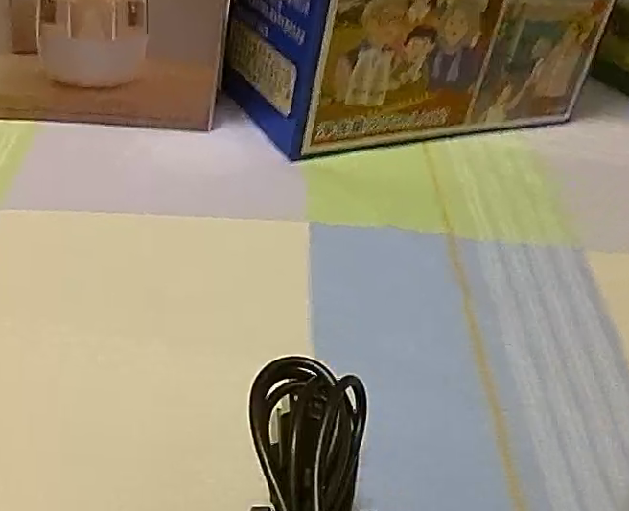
how about the spot at [291, 159], is it farther than 0.69m from the camera
Answer in JSON. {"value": false}
Which is farther away in this picture, the spot at [361, 317] or the spot at [263, 162]? Answer in JSON. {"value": "spot at [263, 162]"}
What's the length of the vector from the spot at [361, 317] to the spot at [352, 359], in m? Answer in JSON. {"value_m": 0.023}
If I'm looking through this camera, how far away is the spot at [455, 351], in m? Answer in JSON. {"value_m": 0.282}
What distance is the spot at [352, 359] from the camera at, in m? Answer in JSON. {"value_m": 0.270}
The spot at [234, 200] — depth, in m? Answer in JSON. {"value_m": 0.335}
